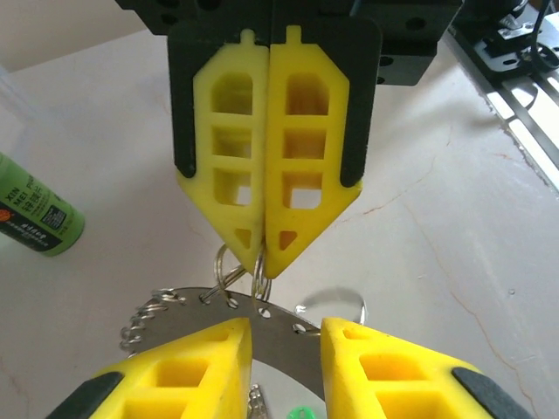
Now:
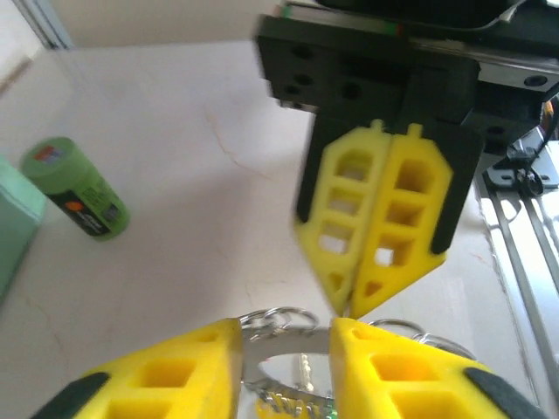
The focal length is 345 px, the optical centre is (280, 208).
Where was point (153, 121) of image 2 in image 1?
[98, 119]
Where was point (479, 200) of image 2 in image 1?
[484, 95]
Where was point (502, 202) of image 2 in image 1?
[512, 90]
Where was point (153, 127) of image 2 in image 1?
[98, 124]
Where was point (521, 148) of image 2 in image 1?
[518, 26]
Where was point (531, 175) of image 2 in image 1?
[540, 50]
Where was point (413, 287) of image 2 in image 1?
[433, 209]
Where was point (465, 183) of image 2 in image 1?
moved
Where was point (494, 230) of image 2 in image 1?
[512, 122]
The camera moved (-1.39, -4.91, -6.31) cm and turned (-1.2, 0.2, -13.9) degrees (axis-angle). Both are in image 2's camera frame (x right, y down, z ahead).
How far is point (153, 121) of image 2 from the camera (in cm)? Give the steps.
Match in image 1: (98, 119)
Lens distortion: small
With the camera's turn undone = (98, 119) rotated by (1.2, -0.2, 13.9) degrees = (123, 69)
Shift in y = 69 − 121 = -52 px
Pixels from centre = 69 − 208 = -139 px
Depth = (focal length × move down − pixels from centre × move ahead) / shift = (345 × (-4.91) − (-139) × (-6.31)) / (-52) = (-1693.95 − 877.09) / (-52) = -2571.04 / (-52) = 49.4 cm
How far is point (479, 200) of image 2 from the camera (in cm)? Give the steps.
Match in image 1: (484, 95)
Lens distortion: small
With the camera's turn undone = (484, 95) rotated by (1.2, -0.2, 13.9) degrees = (506, 140)
Shift in y = 140 − 200 = -60 px
Pixels from centre = 140 − 208 = -68 px
Depth = (focal length × move down − pixels from centre × move ahead) / shift = (345 × (-4.91) − (-68) × (-6.31)) / (-60) = (-1693.95 − 429.08) / (-60) = -2123.03 / (-60) = 35.4 cm
